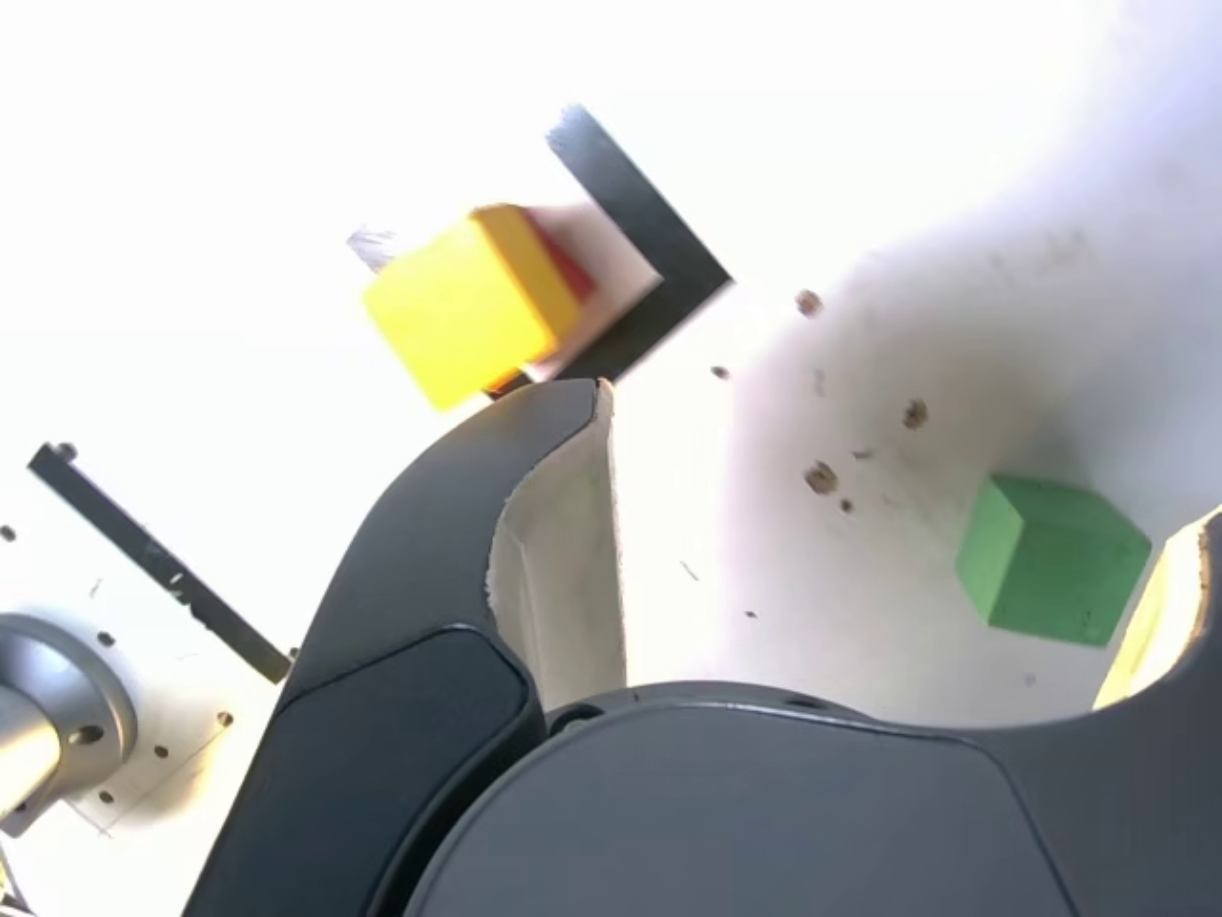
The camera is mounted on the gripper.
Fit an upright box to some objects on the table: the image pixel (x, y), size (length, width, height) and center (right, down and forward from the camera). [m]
green cube: [1035, 556]; [0.042, 0.040, 0.043]; [0.146, 0.031, 0.254] m

